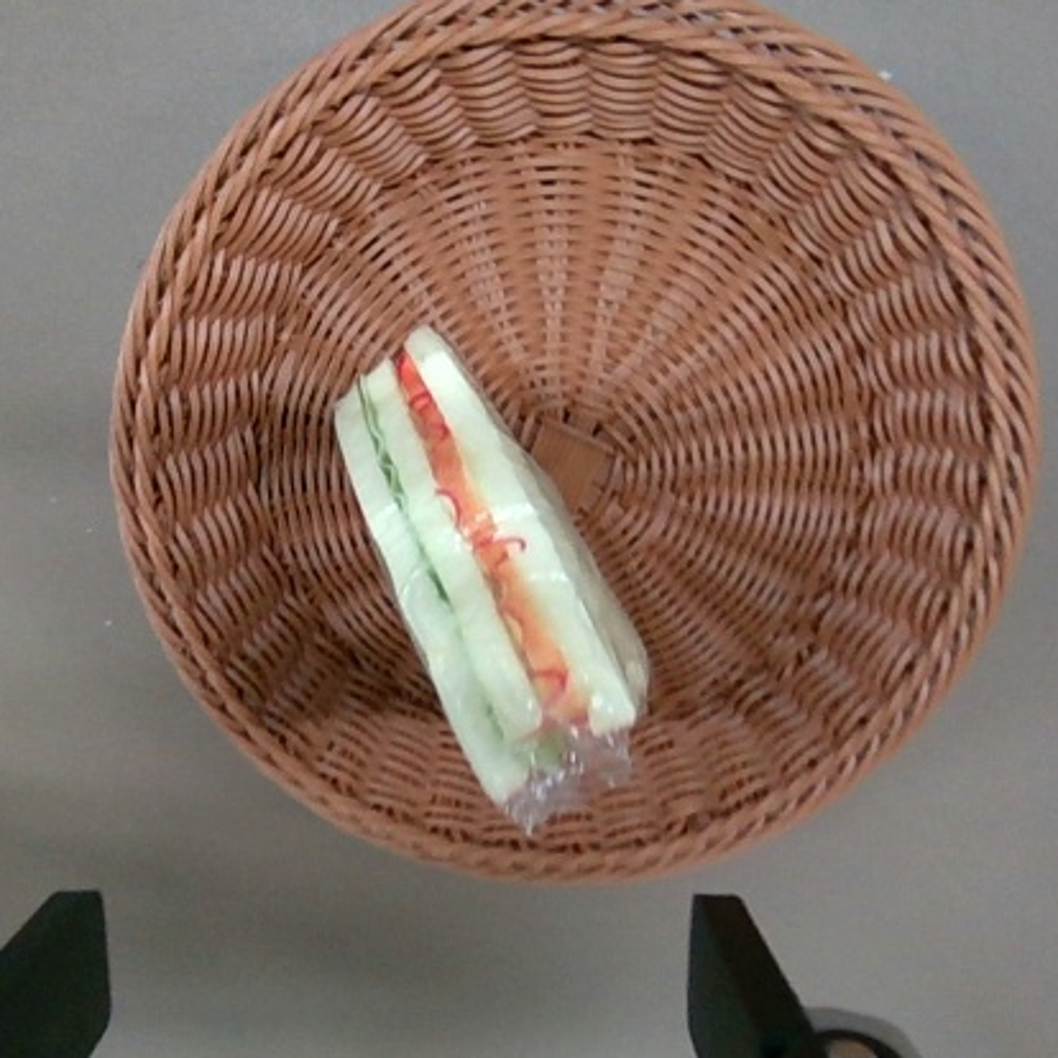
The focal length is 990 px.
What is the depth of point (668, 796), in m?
0.368
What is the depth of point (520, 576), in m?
0.280
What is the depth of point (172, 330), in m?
0.303
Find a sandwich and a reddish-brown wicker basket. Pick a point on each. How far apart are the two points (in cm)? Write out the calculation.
Sandwich: pixel (486, 566), depth: about 28.3 cm
Reddish-brown wicker basket: pixel (806, 348), depth: about 33.5 cm
Offset in the image plane: about 13.2 cm
Depth offset = 33.5 - 28.3 = 5.2 cm
Straight-line distance = sqrt(offset in the image plane^2 + depth offset^2) = sqrt(13.2^2 + 5.2^2) = 14.2 cm
